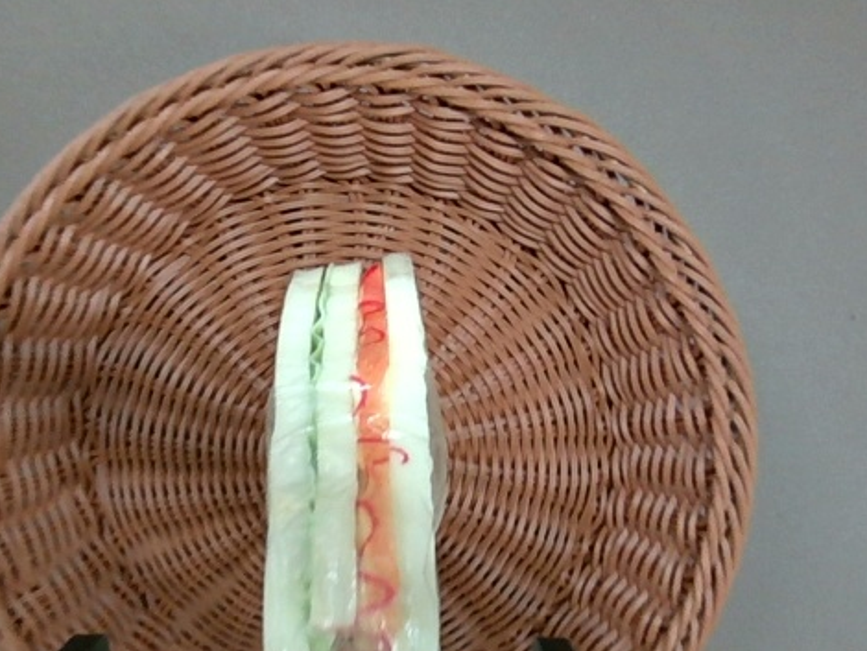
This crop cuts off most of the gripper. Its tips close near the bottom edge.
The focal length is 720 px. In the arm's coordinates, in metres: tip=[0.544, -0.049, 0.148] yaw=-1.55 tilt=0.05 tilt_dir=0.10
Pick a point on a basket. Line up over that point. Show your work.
Basket: pixel (106, 382)
Spot straight below the gripper: (331, 615)
Offset right in the image ≈ -0.100 m
Offset up in the image ≈ 0.054 m
Image right, in the arm's axes = (cos(yaw), sin(yaw)) = (cos(-1.55), sin(-1.55)) = (0.021, -1.000)
Image up, in the arm's axes = (-sin(yaw), cos(yaw)) = (1.000, 0.021)
Move = offset right × image right + offset up × image up = -0.100 × (0.021, -1.000) + 0.054 × (1.000, 0.021) = (0.052, 0.101) m
New position = tip + move = (0.544, -0.049) + (0.052, 0.101) = (0.596, 0.052) m
Distance to move = √(0.052² + 0.101²) = 0.114 m
Lined up already (within 0.02 m)? 0.114 ≥ 0.02, so no
